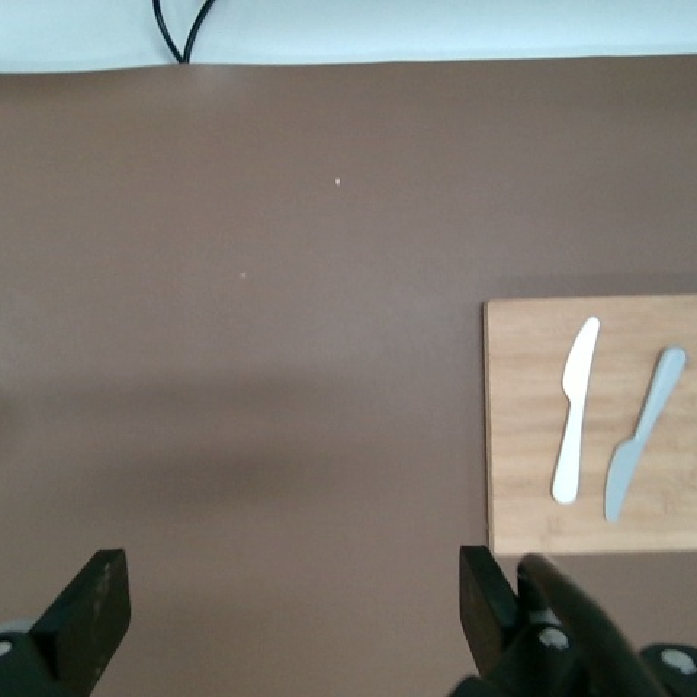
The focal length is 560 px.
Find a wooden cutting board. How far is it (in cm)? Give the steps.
Position in the image: (696, 497)
Edges: (636, 296), (642, 549)
Size in pixels = √((642 − 636)² + (549 − 296)²) = 253 px
True size ≈ 23.7 cm
Depth = focal length × true size / size in pixels = 560 × 23.7 / 253 = 52.5 cm
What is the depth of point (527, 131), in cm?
53.6
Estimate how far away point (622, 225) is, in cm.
53.5
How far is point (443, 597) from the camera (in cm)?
53.3
